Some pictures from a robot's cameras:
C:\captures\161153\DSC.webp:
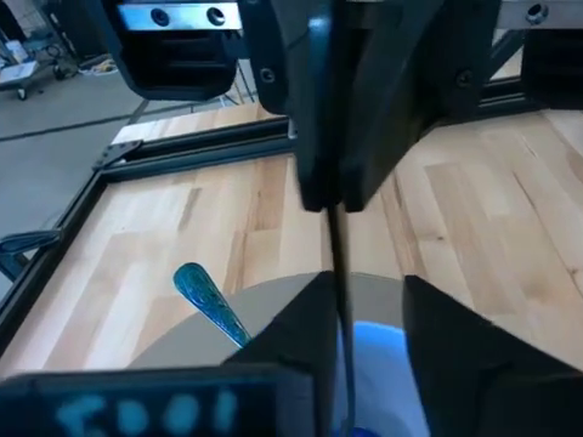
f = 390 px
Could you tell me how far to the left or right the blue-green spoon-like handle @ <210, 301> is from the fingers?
Best guess: 8.9 centimetres to the left.
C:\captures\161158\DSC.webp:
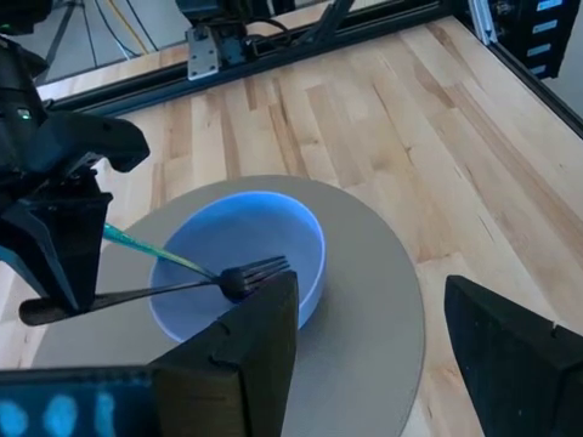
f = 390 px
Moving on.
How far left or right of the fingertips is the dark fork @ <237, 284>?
About 10.5 centimetres to the left, I think.
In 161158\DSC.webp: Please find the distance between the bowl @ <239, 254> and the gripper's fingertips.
Estimated at 29.8 centimetres.
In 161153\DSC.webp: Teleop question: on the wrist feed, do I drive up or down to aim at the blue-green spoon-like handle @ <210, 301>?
Down, in the image.
